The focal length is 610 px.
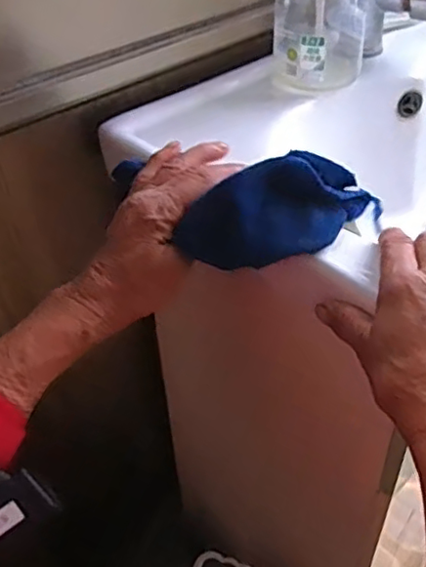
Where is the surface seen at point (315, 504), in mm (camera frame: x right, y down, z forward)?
(112, 238, 643)

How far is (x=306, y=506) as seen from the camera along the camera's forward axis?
65.1 cm

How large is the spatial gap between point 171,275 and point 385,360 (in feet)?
0.489

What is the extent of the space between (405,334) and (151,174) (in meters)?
0.212

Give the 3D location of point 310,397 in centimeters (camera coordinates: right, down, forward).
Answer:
(9.9, 11.5, 60.3)

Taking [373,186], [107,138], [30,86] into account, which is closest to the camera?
[30,86]

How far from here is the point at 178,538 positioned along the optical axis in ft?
2.413

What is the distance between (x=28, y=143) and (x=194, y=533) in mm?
493

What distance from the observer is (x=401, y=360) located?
0.969 feet

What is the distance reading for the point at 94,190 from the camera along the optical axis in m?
0.544

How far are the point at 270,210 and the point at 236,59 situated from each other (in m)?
0.246

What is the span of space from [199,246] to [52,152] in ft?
0.642

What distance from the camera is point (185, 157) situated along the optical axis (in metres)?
0.424

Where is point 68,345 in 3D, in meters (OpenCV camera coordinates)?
(-0.086, 0.038, 0.378)

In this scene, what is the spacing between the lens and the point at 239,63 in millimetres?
558

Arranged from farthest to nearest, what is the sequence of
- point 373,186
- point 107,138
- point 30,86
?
point 373,186, point 107,138, point 30,86

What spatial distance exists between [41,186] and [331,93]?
0.258 meters

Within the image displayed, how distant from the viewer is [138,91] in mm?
513

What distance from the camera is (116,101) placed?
1.667 feet

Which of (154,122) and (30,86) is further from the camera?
(154,122)

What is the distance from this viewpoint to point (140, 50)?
484 mm
